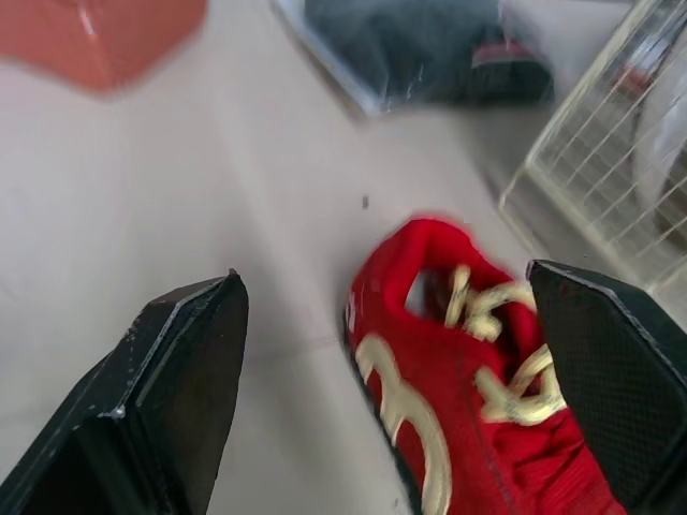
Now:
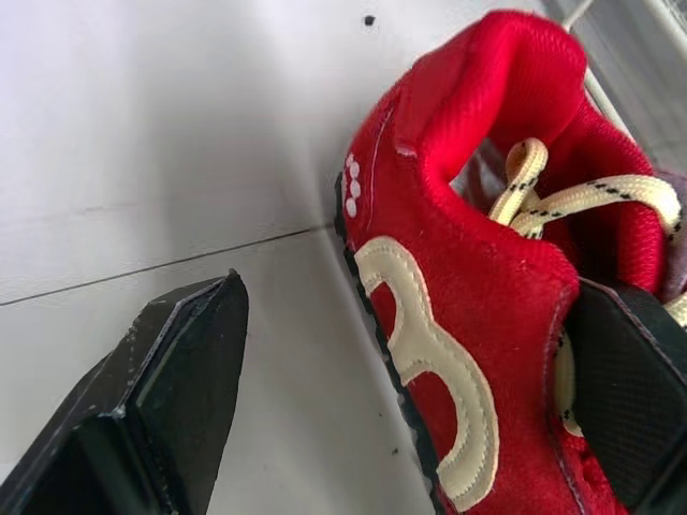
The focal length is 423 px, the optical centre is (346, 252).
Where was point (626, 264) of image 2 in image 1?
[520, 355]
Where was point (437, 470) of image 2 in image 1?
[420, 509]
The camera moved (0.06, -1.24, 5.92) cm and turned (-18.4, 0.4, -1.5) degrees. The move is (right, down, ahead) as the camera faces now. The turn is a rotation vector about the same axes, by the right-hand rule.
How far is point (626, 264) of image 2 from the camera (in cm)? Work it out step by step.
Match in image 1: (520, 355)
Lens distortion: small
Without the rotation = (520, 355) rotated by (18.4, -0.4, 1.5) degrees = (511, 221)
Parallax in x = 511 - 626 = -115 px
Pixels from centre = 511 - 346 = 165 px
Depth = (focal length * move right - pixels from centre * move ahead) / parallax = (423 * 0.06 - 165 * 5.92) / (-115) = (25.38 - 976.8) / (-115) = -951.42 / (-115) = 8.3 cm
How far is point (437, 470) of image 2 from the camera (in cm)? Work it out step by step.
Match in image 1: (420, 509)
Lens distortion: small
Without the rotation = (420, 509) rotated by (18.4, -0.4, 1.5) degrees = (404, 350)
Parallax in y = 350 - 470 = -120 px
Pixels from centre = 350 - 252 = 98 px
Depth = (focal length * move down - pixels from centre * move ahead) / parallax = (423 * (-1.24) - 98 * 5.92) / (-120) = (-524.52 - 580.16) / (-120) = -1104.68 / (-120) = 9.2 cm
